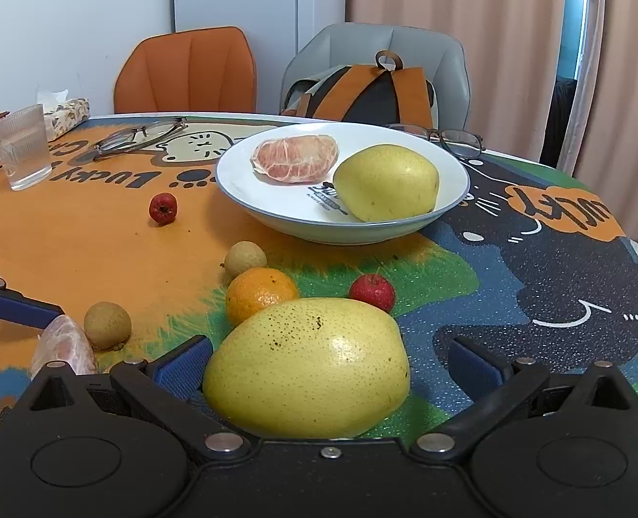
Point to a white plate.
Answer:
(243, 189)

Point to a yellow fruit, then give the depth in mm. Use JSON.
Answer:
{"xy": [386, 182], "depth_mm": 225}

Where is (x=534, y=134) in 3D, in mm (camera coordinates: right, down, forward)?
(901, -522, 1252)

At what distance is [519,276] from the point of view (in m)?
0.23

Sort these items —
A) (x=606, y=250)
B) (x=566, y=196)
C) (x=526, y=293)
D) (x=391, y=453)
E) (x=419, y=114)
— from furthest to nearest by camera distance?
(x=419, y=114) > (x=566, y=196) > (x=606, y=250) > (x=526, y=293) > (x=391, y=453)

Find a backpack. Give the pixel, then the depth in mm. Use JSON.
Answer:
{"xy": [369, 93], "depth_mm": 705}

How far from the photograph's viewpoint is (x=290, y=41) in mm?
977

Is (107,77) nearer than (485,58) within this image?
Yes

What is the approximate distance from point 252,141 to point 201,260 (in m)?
0.14

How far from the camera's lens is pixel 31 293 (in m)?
0.21

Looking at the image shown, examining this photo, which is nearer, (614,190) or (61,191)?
(61,191)

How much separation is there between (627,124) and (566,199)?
1.35m

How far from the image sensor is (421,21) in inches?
46.53

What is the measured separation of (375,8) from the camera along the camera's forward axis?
1.20m

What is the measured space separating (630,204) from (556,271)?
164.3 cm

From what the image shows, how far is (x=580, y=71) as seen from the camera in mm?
1035

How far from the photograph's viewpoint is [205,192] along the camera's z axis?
323mm

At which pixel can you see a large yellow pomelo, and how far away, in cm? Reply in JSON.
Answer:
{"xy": [309, 368], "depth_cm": 10.4}

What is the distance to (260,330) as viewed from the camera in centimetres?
11.5

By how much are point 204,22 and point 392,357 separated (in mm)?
1290

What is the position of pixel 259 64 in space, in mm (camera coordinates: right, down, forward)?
(-197, -626, 1034)
